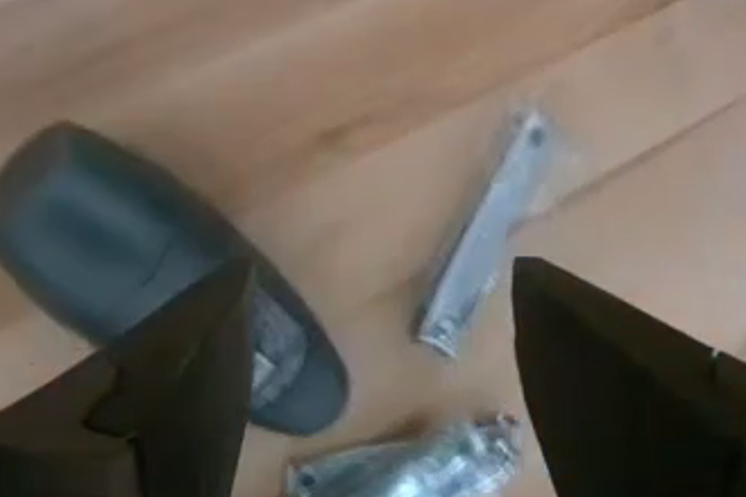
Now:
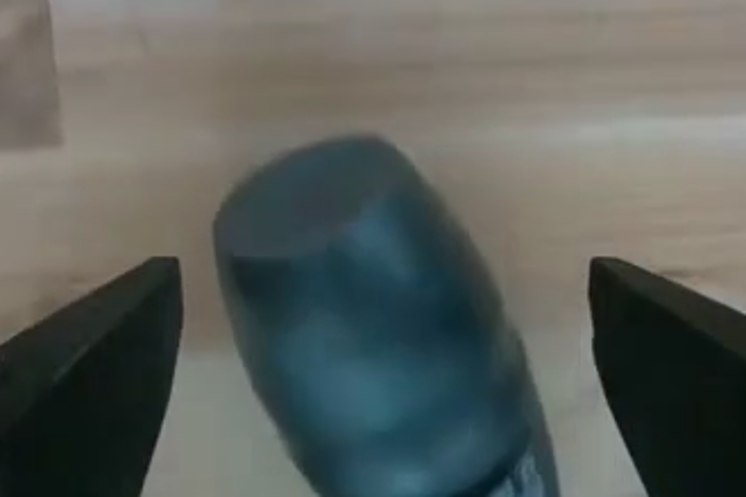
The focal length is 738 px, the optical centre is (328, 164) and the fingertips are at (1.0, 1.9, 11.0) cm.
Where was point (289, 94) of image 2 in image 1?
[3, 113]
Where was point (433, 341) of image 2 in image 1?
[136, 235]
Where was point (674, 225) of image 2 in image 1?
[319, 98]
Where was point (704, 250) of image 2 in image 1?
[350, 107]
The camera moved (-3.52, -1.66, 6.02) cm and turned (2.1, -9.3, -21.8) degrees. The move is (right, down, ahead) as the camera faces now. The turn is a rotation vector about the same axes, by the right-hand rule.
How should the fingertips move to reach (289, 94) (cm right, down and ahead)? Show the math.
In image 1: (3, 113)
Lens distortion: small
Without the rotation = (3, 113) rotated by (-2.1, 9.3, 21.8) degrees = (170, 53)
Disparity in x = 170 - 289 = -119 px
Pixels from centre = 170 - 328 = -158 px
Depth = (focal length * move right - pixels from centre * move ahead) / disparity = (738 * (-3.52) - (-158) * 6.02) / (-119) = (-2597.76 - (-951.16)) / (-119) = -1646.6 / (-119) = 13.8 cm
Right of the camera = (x - centre x) * depth / focal length = (289 - 328) * 13.8 / 738 = -0.7 cm
Down from the camera = (y - centre y) * depth / focal length = (94 - 164) * 13.8 / 738 = -1.3 cm
From the fingertips = (right, down, depth) - fingertips = (-0.7, -1.3, 13.8) - (1.0, 1.9, 11.0) = (-1.7, -3.2, 2.8) cm
Would closing now pinch that exact spot? no
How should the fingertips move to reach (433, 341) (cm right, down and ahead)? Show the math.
In image 1: (136, 235)
Lens distortion: small
Without the rotation = (136, 235) rotated by (-2.1, 9.3, 21.8) degrees = (240, 207)
Disparity in x = 240 - 433 = -193 px
Pixels from centre = 240 - 328 = -88 px
Depth = (focal length * move right - pixels from centre * move ahead) / disparity = (738 * (-3.52) - (-88) * 6.02) / (-193) = (-2597.76 - (-529.76)) / (-193) = -2068 / (-193) = 10.7 cm
Right of the camera = (x - centre x) * depth / focal length = (433 - 328) * 10.7 / 738 = 1.5 cm
Down from the camera = (y - centre y) * depth / focal length = (341 - 164) * 10.7 / 738 = 2.6 cm
From the fingertips = (right, down, depth) - fingertips = (1.5, 2.6, 10.7) - (1.0, 1.9, 11.0) = (0.5, 0.7, -0.3) cm
Would closing now pinch that exact spot? yes
